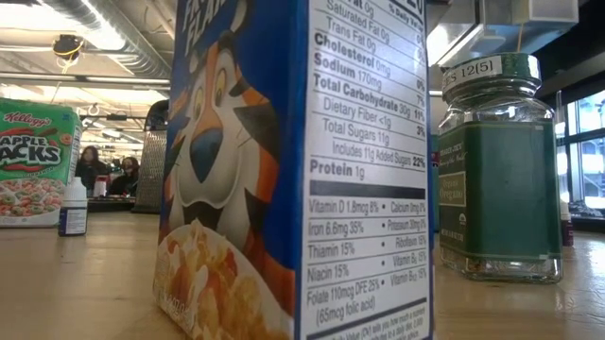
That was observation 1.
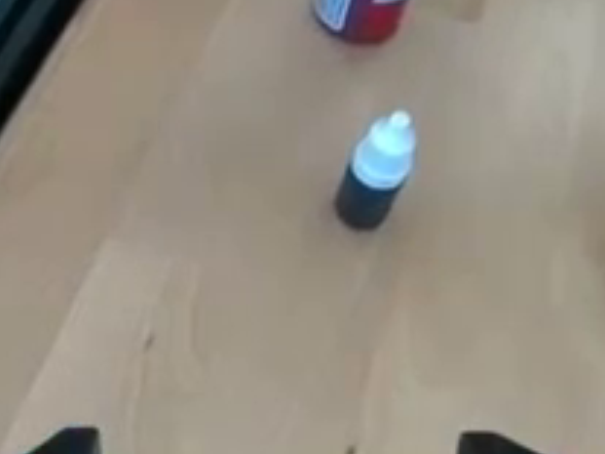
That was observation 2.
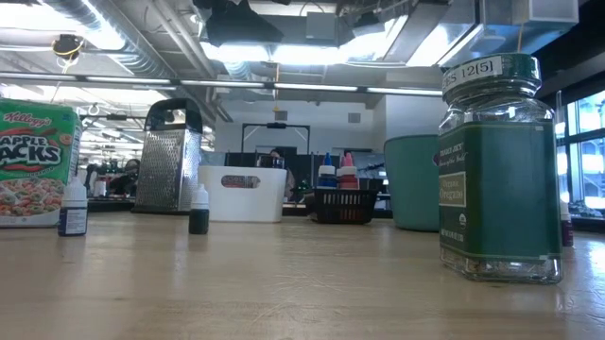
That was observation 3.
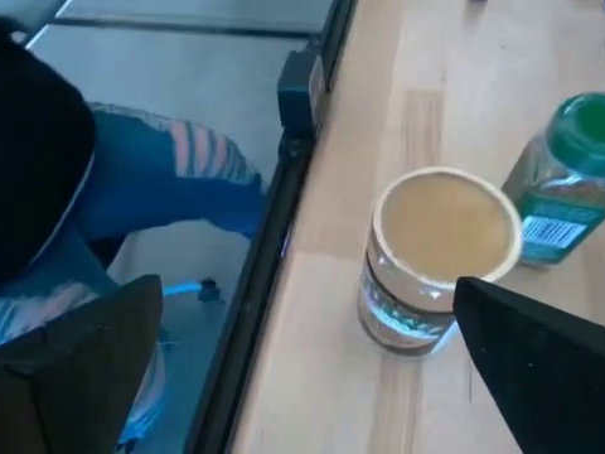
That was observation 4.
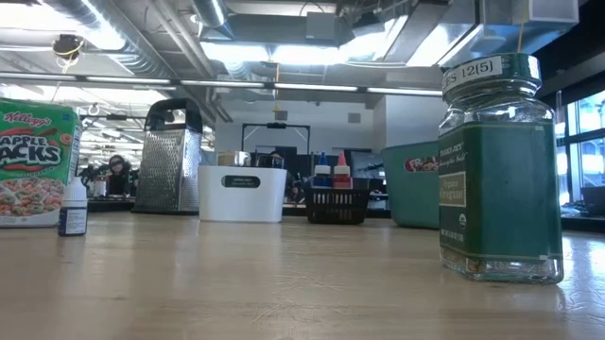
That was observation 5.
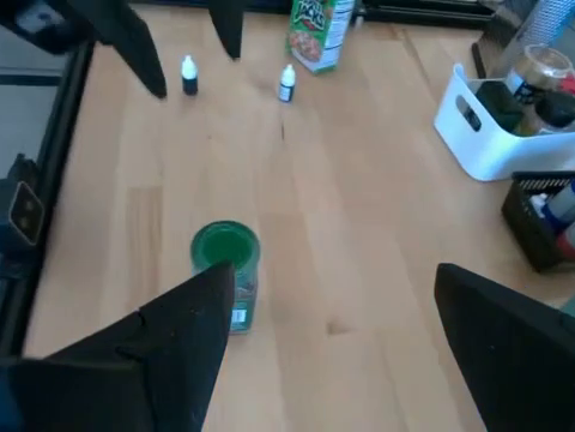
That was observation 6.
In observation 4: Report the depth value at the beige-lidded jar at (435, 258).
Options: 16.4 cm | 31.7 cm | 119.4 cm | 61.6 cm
16.4 cm
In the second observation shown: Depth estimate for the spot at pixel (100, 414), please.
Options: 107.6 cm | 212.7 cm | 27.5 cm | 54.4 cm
27.5 cm
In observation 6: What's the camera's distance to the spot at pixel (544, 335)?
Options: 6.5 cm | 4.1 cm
6.5 cm
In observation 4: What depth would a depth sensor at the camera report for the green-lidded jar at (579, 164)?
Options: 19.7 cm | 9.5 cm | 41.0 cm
19.7 cm
